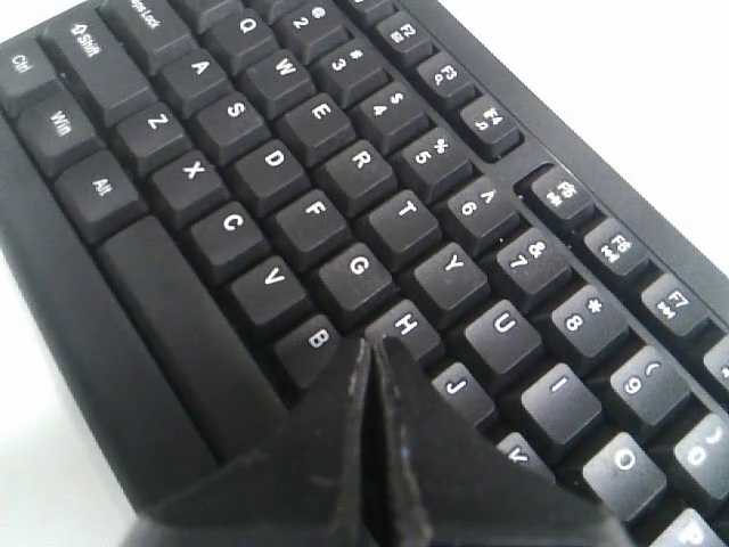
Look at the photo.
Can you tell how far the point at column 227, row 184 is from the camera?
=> It's about 14.9 centimeters away.
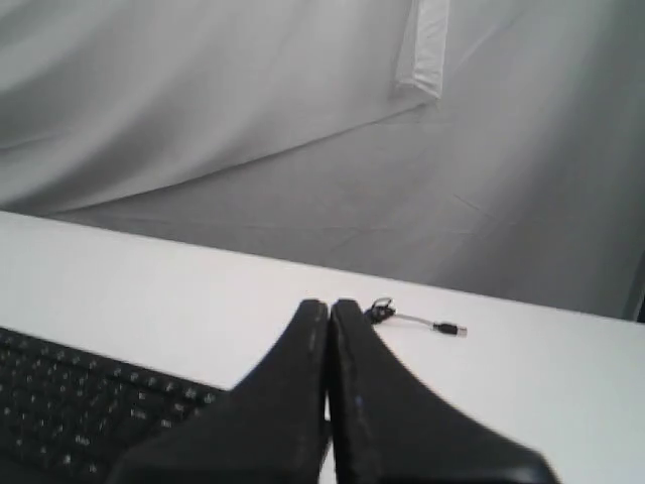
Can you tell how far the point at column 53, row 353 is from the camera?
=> It's about 49.4 centimeters away.
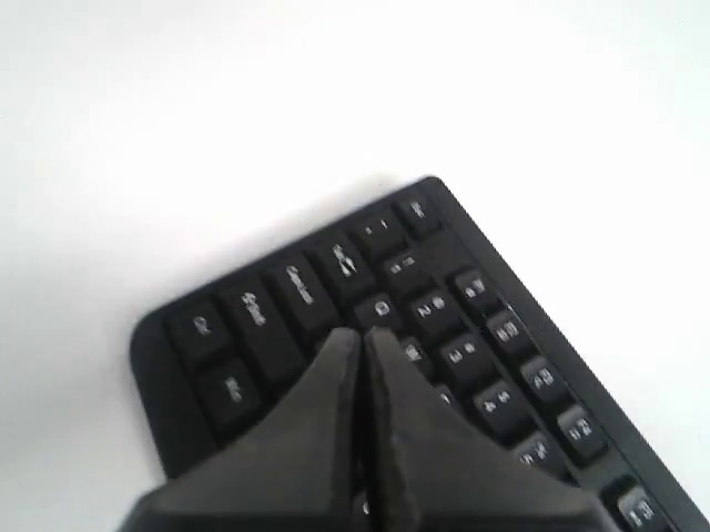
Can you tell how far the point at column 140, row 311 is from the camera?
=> It's about 21.1 centimeters away.
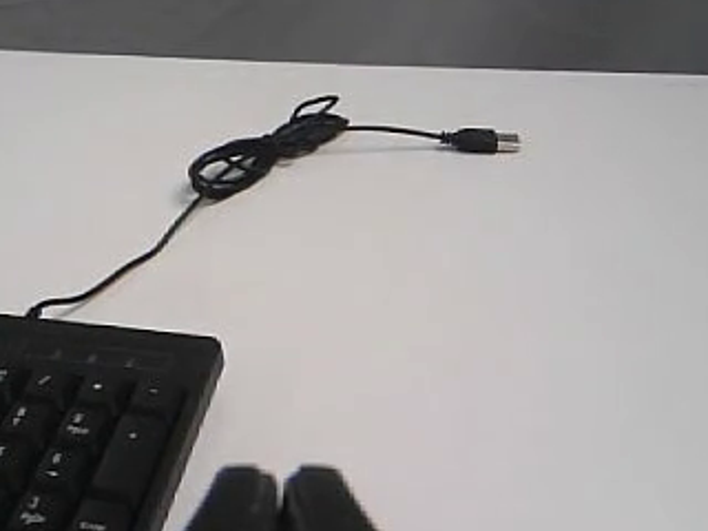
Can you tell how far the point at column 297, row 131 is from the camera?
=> It's about 56.1 centimeters away.
